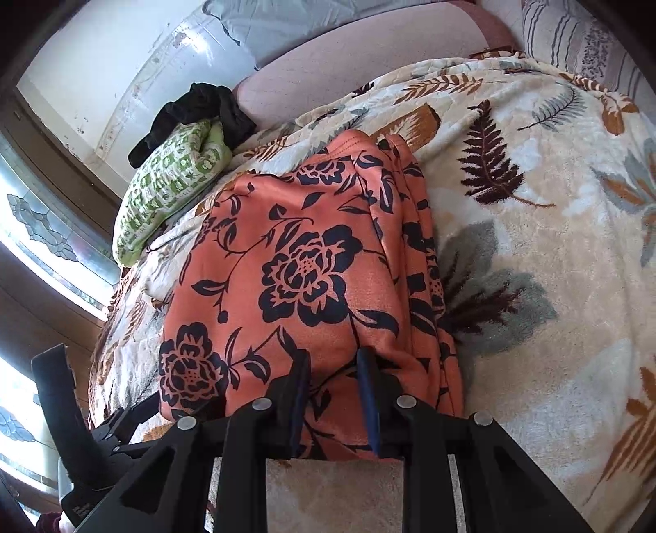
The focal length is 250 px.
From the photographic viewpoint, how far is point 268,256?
18.1 centimetres

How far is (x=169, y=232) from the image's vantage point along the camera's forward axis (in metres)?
0.508

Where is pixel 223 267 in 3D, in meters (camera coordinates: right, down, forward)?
(-0.090, -0.018, 0.194)

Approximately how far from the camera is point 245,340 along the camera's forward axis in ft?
0.497

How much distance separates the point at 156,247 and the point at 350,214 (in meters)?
0.616

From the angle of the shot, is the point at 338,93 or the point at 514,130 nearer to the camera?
the point at 514,130

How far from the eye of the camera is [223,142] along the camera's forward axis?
20.08 inches

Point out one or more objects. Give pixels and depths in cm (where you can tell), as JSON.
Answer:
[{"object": "black garment", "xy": [192, 110], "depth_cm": 48.7}, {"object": "grey pillow", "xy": [312, 24]}]

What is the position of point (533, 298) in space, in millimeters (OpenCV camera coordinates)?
(121, 6, 116)

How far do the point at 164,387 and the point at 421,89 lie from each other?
0.549 metres

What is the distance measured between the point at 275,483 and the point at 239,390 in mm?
71

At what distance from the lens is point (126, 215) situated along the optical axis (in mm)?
512

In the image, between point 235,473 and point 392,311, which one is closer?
point 235,473

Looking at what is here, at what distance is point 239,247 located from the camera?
0.654ft

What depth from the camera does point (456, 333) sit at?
5.25 inches

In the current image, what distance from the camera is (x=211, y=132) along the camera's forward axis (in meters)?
0.535

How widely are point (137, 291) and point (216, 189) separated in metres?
0.327

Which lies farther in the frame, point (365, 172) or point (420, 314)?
point (365, 172)
